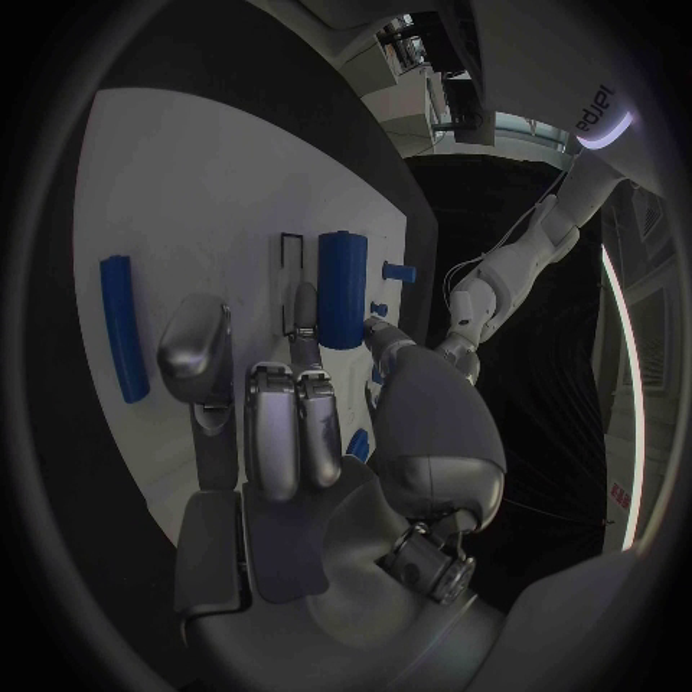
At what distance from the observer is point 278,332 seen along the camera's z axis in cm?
13.9

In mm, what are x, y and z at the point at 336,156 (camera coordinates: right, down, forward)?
(-4, -142, 150)

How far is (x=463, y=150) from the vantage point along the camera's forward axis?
1.00 meters

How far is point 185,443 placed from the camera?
90 millimetres

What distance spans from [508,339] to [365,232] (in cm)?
93.9

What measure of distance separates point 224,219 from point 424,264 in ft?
1.60

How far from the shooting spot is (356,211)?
0.616 feet

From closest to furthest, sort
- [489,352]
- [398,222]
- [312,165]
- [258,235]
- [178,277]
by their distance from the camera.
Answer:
[178,277]
[258,235]
[312,165]
[398,222]
[489,352]

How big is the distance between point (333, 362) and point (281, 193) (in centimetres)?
13.7

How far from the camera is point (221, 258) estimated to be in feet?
0.31

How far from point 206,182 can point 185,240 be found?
0.03m

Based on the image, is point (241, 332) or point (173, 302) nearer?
point (173, 302)

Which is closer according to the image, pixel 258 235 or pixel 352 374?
pixel 258 235

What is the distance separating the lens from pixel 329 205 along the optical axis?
0.15 metres

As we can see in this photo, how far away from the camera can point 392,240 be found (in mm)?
273

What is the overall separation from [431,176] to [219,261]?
4.723 ft

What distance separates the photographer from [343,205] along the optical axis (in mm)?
169

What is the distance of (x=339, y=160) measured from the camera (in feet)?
0.50

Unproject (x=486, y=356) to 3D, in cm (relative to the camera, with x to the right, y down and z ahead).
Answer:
(70.5, 4.6, 78.3)

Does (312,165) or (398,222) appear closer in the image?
(312,165)

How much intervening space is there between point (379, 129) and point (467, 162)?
48.46 inches

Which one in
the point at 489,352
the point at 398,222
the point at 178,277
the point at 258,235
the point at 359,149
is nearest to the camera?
the point at 178,277

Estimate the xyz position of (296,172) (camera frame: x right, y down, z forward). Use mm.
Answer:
(-33, -103, 121)
